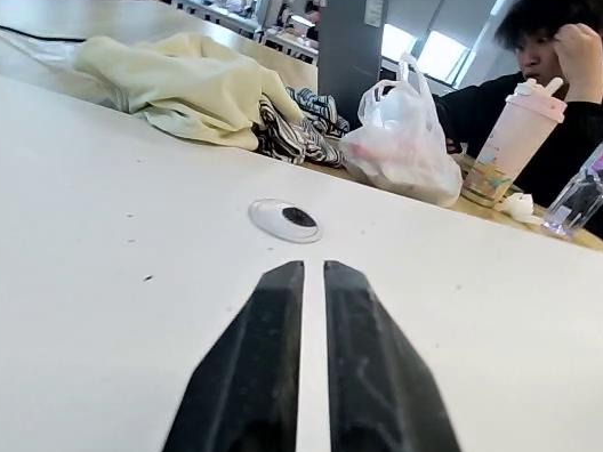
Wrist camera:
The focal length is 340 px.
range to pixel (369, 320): 6.5 centimeters
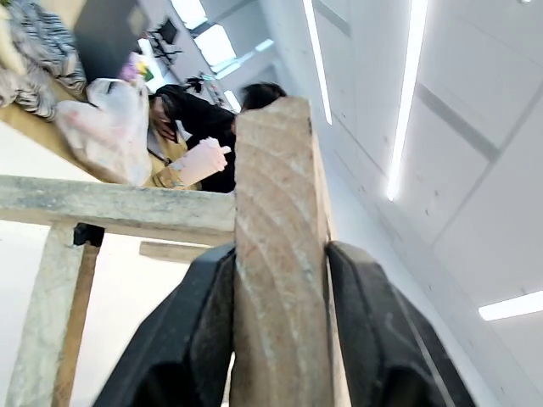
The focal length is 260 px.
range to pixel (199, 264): 7.6 centimeters
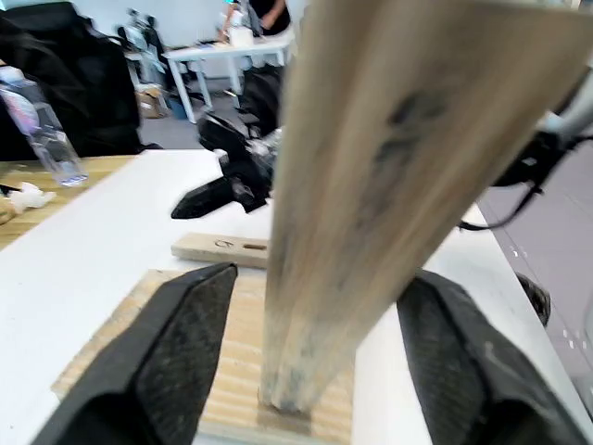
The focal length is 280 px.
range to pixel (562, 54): 4.2 centimeters
